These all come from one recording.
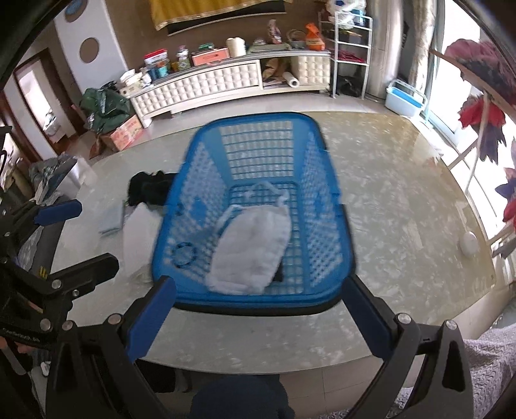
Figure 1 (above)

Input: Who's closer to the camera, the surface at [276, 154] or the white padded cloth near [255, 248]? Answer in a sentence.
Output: Between the surface at [276, 154] and the white padded cloth near [255, 248], the one more in the foreground is the white padded cloth near [255, 248].
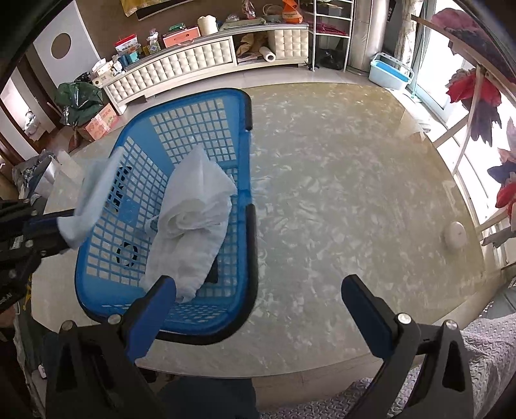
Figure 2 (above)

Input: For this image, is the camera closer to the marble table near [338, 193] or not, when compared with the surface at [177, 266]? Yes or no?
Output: no
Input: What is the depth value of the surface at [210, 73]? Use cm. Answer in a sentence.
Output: The range from the camera to the surface at [210, 73] is 123.2 cm.
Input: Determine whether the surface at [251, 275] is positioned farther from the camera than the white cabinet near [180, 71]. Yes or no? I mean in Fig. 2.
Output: no
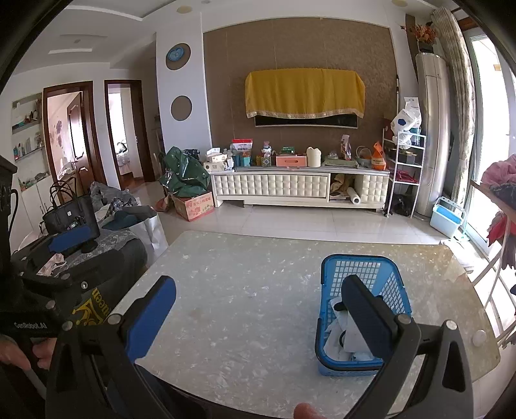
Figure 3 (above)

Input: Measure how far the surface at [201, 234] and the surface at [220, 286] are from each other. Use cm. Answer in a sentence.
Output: Between the surface at [201, 234] and the surface at [220, 286], the distance is 30.9 cm.
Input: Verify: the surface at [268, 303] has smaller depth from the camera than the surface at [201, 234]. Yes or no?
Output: yes
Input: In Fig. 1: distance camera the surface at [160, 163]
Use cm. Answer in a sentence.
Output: Seen from the camera, the surface at [160, 163] lies at a depth of 50.4 cm.
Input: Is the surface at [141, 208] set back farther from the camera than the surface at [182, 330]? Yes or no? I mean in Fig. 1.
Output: yes
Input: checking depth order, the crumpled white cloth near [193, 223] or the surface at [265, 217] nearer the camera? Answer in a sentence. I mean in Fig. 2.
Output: In the comparison between the crumpled white cloth near [193, 223] and the surface at [265, 217], the closer to the camera is the crumpled white cloth near [193, 223].
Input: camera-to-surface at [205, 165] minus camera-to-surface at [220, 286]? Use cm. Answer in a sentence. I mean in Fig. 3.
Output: Seen from the camera, the surface at [205, 165] lies further off than the surface at [220, 286] by about 121.2 cm.
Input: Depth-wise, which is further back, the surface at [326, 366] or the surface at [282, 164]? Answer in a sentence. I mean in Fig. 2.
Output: Checking the surface at [326, 366] against the surface at [282, 164], the farther from the camera turns out to be the surface at [282, 164].
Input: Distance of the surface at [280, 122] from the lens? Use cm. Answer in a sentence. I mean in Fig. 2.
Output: Along the camera's viewing axis, the surface at [280, 122] is 37.1 cm out.
